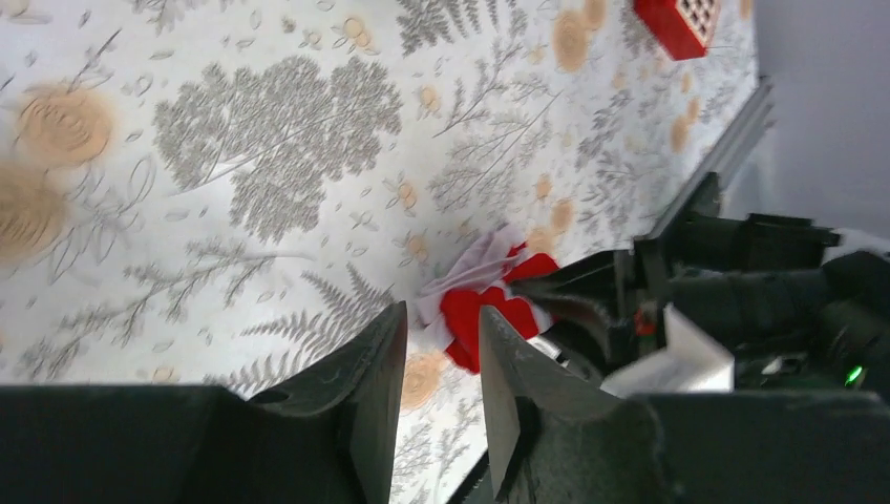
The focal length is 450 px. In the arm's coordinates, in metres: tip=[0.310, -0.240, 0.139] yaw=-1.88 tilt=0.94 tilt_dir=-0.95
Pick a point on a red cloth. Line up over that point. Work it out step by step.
Red cloth: pixel (462, 305)
Where the gripper would land: (293, 259)
Error right in the image ≈ 0.109 m
Error up in the image ≈ -0.042 m
Image right, in the arm's axes = (cos(yaw), sin(yaw)) = (cos(-1.88), sin(-1.88)) = (-0.304, -0.953)
Image up, in the arm's axes = (-sin(yaw), cos(yaw)) = (0.953, -0.304)
Move = error right * image right + error up * image up = 0.109 * (-0.304, -0.953) + (-0.042) * (0.953, -0.304) = (-0.073, -0.091) m
Target = tip + move = (0.310, -0.240) + (-0.073, -0.091) = (0.237, -0.331) m
Length of the move = sqrt((-0.073)^2 + (-0.091)^2) = 0.117 m
Lined up to begin with (within 0.02 m)? 0.117 >= 0.02, so no
